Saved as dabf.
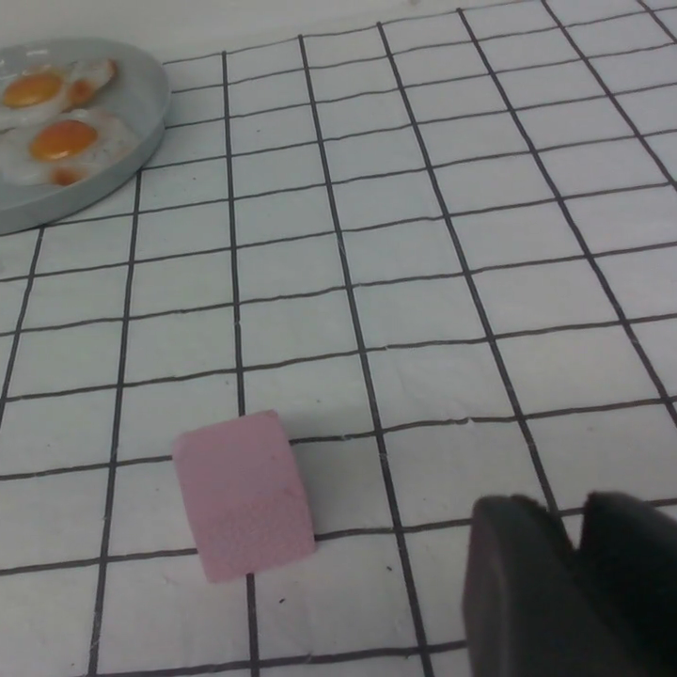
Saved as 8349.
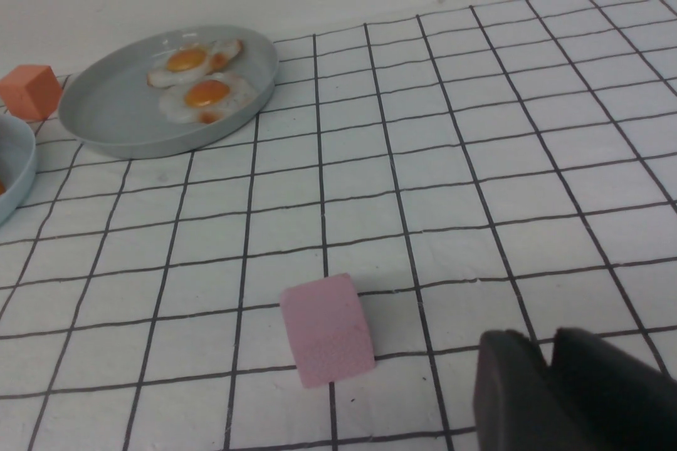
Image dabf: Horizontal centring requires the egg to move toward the right.
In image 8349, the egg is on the left.
